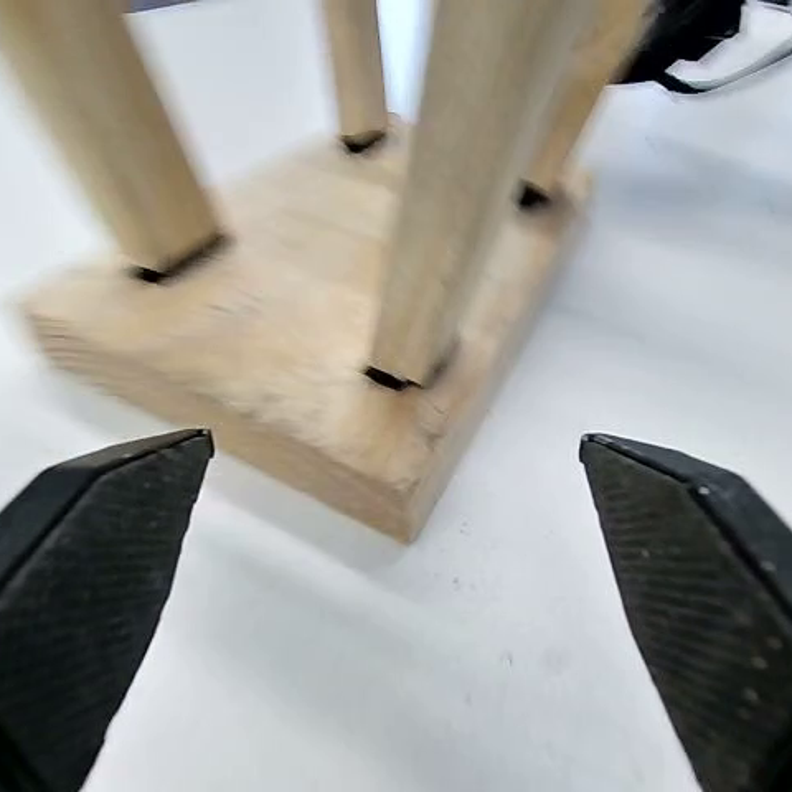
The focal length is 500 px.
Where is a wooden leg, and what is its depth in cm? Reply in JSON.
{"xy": [353, 98], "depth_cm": 26.6}
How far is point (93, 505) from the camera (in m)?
0.065
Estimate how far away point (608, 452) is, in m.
0.088
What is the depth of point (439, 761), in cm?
11.6
